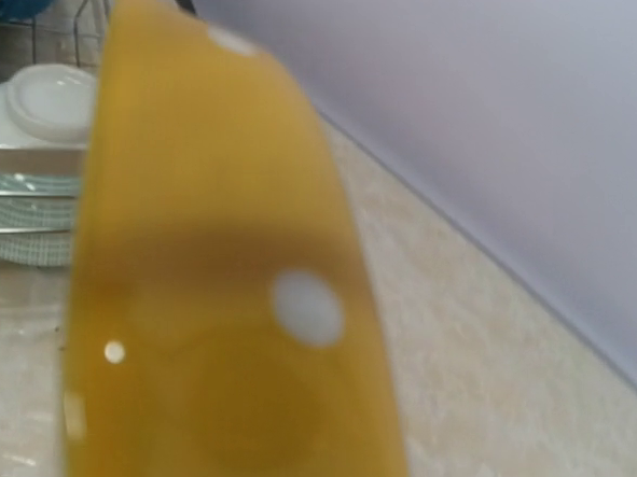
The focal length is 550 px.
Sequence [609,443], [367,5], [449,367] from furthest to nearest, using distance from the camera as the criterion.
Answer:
[367,5], [609,443], [449,367]

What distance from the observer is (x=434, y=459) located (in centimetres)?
31.8

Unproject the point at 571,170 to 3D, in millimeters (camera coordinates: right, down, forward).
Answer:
(218, -59, 448)

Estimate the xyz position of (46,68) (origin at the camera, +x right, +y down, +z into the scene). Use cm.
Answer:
(-13.1, -8.3, 24.3)

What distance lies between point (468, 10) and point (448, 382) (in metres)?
0.292

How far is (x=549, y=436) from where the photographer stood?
0.379 m

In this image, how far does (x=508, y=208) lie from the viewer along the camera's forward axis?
49.4 centimetres

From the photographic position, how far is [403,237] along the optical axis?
44.2cm

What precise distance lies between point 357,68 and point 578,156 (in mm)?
211

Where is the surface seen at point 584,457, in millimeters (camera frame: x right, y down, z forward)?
(206, 168, 384)

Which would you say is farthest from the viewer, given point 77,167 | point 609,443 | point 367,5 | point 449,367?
point 367,5

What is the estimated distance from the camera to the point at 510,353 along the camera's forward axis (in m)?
0.417

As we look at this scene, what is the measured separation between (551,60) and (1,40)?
1.388 ft

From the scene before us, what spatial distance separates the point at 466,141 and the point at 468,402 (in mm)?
234

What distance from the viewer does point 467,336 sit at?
405 millimetres

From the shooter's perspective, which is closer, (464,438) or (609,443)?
(464,438)

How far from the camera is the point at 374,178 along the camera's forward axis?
47.5 centimetres

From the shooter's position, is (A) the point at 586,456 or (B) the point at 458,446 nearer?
(B) the point at 458,446

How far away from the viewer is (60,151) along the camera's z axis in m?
0.184

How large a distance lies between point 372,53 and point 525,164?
0.550 feet

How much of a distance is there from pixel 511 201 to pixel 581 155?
7.8cm

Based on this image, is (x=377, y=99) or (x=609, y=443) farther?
(x=377, y=99)

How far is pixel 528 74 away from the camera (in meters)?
0.426
